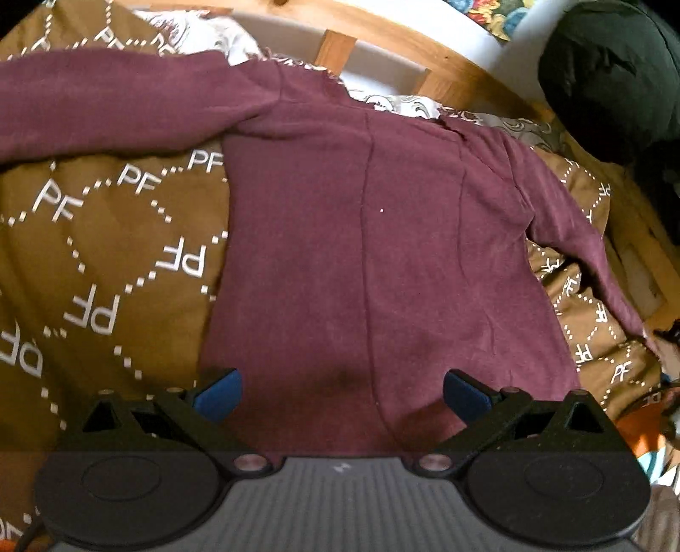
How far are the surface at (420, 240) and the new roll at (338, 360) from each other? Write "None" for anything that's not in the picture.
None
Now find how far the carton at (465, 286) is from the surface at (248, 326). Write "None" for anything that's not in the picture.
None
